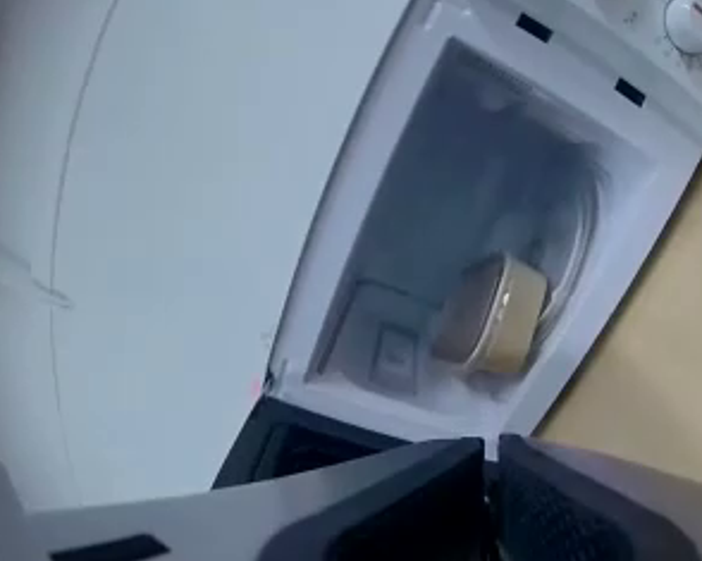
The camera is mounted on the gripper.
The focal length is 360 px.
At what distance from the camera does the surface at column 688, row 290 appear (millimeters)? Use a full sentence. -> The surface at column 688, row 290 is at a depth of 173 millimeters.
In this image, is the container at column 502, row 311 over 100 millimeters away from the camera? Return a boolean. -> True
